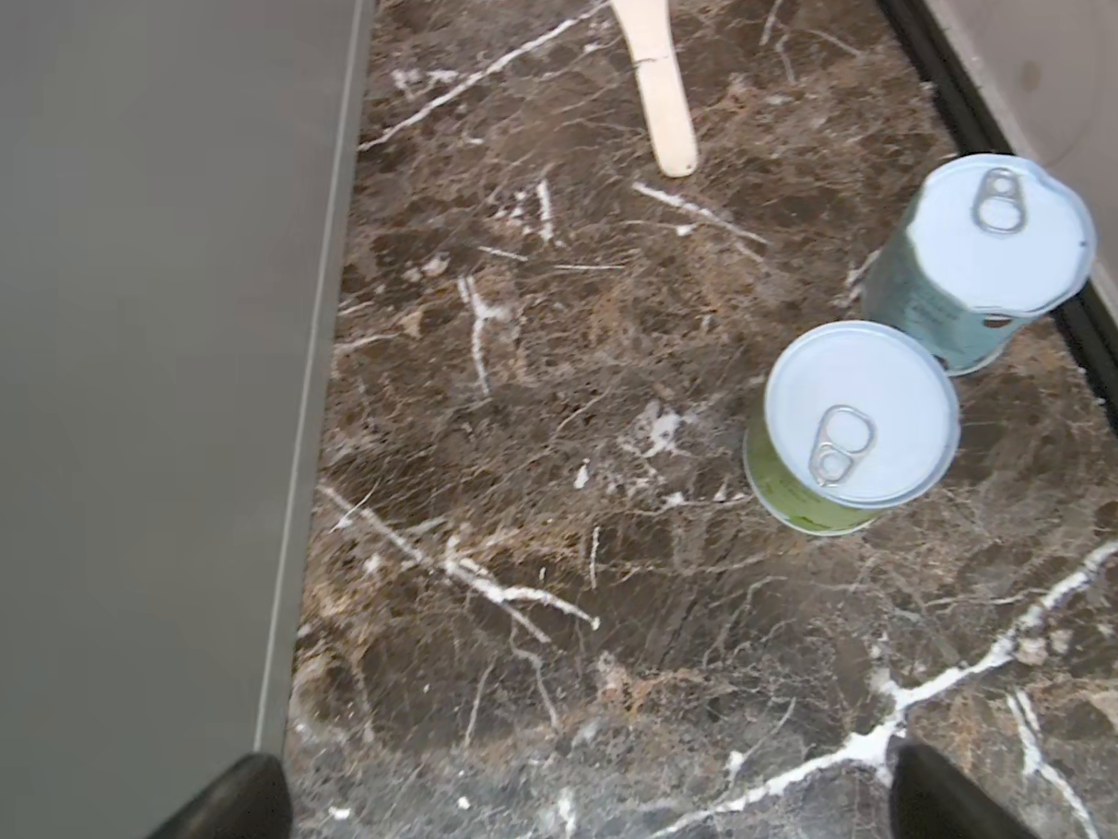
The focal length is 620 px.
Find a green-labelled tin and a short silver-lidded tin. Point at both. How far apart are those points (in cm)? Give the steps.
Green-labelled tin: at (850, 444), depth ≈ 25.0 cm
Short silver-lidded tin: at (991, 248), depth ≈ 26.8 cm
Gap across the image ≈ 10.5 cm
Depth gap = 26.8 - 25.0 = 1.8 cm
Total distance = √(gap across the image² + depth gap²) = √(10.5² + 1.8²) = 10.7 cm
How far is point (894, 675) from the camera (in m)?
0.280
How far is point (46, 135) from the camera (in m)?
0.189
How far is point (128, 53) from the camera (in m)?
0.221
